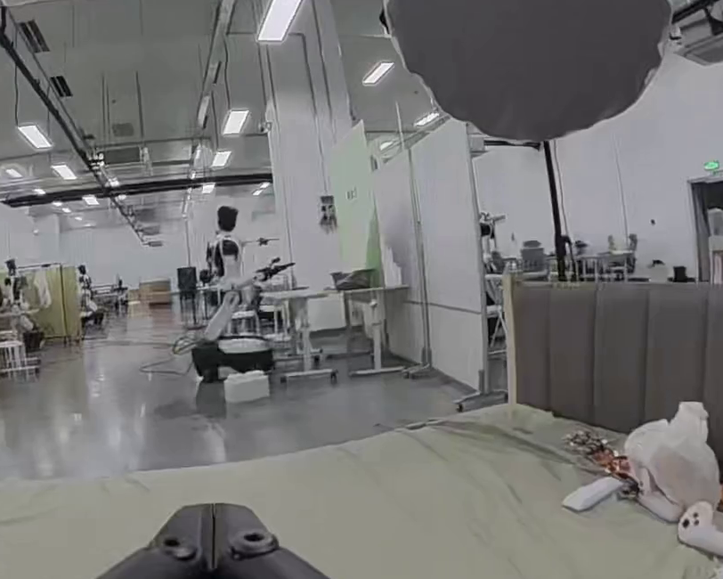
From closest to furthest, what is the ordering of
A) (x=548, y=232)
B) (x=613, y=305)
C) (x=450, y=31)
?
1. (x=613, y=305)
2. (x=450, y=31)
3. (x=548, y=232)

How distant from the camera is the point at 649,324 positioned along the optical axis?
3.355 ft

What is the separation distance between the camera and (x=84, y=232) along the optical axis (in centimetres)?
655.5

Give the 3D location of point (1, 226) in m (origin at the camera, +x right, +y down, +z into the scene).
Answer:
(-5.164, -0.961, 5.980)

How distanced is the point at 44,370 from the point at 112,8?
506.3 centimetres

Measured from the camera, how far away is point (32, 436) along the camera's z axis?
2.800m

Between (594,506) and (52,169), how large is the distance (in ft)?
26.445

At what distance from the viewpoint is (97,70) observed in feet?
22.519

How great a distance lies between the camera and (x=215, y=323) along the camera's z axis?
4.249 metres

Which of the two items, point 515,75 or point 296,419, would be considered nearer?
point 515,75

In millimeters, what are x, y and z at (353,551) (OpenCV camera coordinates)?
(9, 423, 758)

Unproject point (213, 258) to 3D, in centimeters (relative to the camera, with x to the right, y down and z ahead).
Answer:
(-129.8, -27.6, 431.3)

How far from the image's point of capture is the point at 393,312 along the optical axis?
467.1 cm

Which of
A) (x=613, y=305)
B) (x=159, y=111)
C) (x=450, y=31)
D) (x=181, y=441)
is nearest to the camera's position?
(x=613, y=305)

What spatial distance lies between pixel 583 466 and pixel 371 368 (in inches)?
134.06

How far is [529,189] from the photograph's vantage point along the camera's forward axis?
983.0cm

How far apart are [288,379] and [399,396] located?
1.068 metres

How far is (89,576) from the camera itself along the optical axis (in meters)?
0.627

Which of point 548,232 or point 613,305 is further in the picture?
point 548,232

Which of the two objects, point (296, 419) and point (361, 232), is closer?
point (296, 419)

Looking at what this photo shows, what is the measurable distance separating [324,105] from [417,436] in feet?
19.269

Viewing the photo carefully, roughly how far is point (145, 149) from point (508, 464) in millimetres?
7623

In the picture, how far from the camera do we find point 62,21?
565.0 cm
